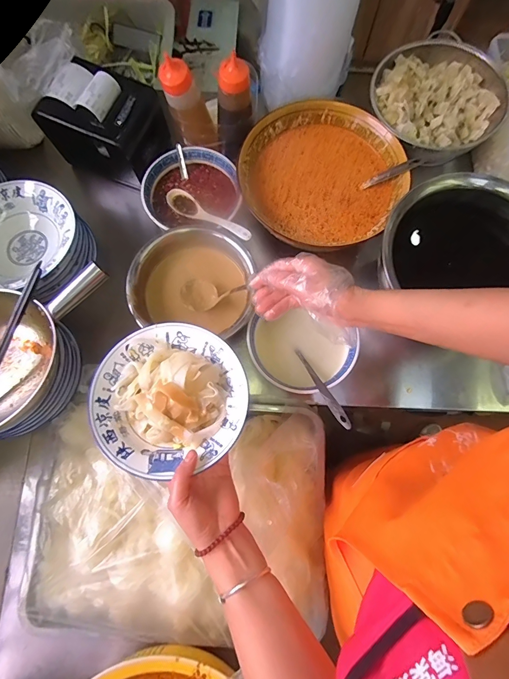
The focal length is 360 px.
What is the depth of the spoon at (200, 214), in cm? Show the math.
Edges: (167, 192), (247, 241)
True size across the line of sight ≈ 16.9 cm
Apparent size = √((247 − 167)² + (241 − 192)²) = 94 px
Depth = focal length × true size / apparent size = 360 × 16.9 / 94 = 64.7 cm
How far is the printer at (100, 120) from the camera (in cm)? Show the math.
Edges: (43, 97), (170, 148)
True size across the line of sight ≈ 26.2 cm
Apparent size = √((170 − 43)² + (148 − 97)²) = 137 px
Depth = focal length × true size / apparent size = 360 × 26.2 / 137 = 68.8 cm
